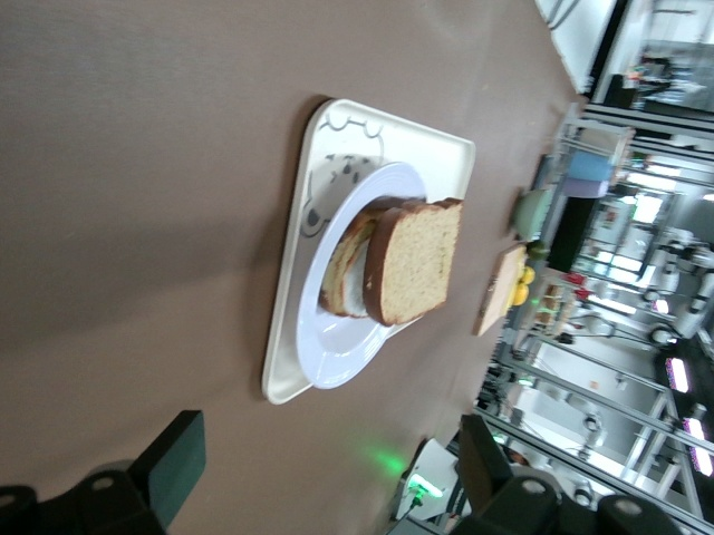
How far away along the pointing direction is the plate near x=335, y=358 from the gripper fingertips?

0.254 m from the fingertips.

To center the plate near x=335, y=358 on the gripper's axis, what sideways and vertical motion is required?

The gripper should go 0.015 m left and 0.044 m down.

